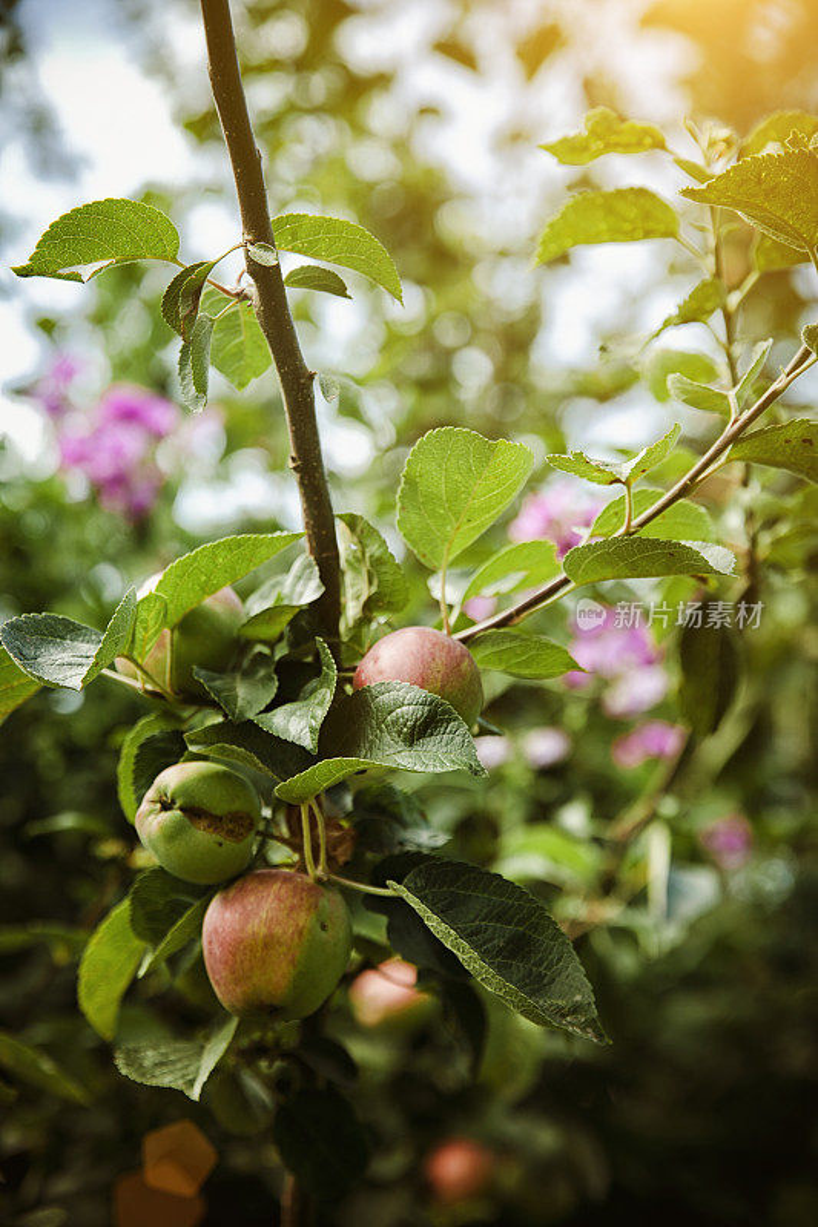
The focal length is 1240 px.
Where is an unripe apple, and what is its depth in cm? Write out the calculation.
Pixel: (275, 944)
Edges: (214, 990), (339, 894)
Size in pixels = sqrt((339 - 214)**2 + (990 - 894)**2) = 158 px
Actual size ~ 5.7 cm
Distance from the camera = focal length * actual size / size in pixels = 1240 * 5.7 / 158 = 44.7 cm
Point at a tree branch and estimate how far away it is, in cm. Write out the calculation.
Pixel: (663, 502)
Edges: (461, 640), (814, 361)
Size in pixels = sqrt((814 - 461)**2 + (640 - 361)**2) = 450 px
Actual size ~ 17.5 cm
Distance from the camera = focal length * actual size / size in pixels = 1240 * 17.5 / 450 = 48.2 cm
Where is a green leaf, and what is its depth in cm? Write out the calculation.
Pixel: (505, 942)
Edges: (418, 865), (605, 1037)
Size in pixels = sqrt((605 - 418)**2 + (1037 - 865)**2) = 254 px
Actual size ~ 8.9 cm
Distance from the camera = focal length * actual size / size in pixels = 1240 * 8.9 / 254 = 43.4 cm
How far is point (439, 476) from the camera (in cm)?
49.5
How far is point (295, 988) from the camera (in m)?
0.45
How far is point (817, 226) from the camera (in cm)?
46.9
